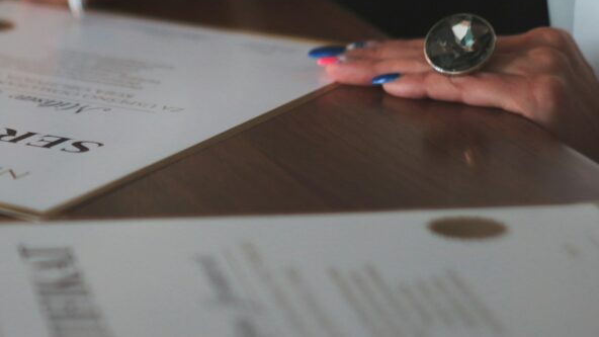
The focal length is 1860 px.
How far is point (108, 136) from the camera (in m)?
0.760
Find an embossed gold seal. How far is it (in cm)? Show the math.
Pixel: (467, 227)
Edges: (427, 226), (508, 230)
Apparent size = √((508 - 427)² + (230 - 226)²) = 81 px
True size ≈ 3.0 cm
Depth = focal length × true size / apparent size = 1860 × 3.0 / 81 = 68.9 cm
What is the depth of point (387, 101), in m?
0.799
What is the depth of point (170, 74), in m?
0.836
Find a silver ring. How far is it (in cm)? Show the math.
Pixel: (459, 44)
Edges: (426, 57), (494, 31)
Apparent size = √((494 - 426)² + (57 - 31)²) = 73 px
True size ≈ 3.1 cm
Depth = focal length × true size / apparent size = 1860 × 3.1 / 73 = 79.0 cm
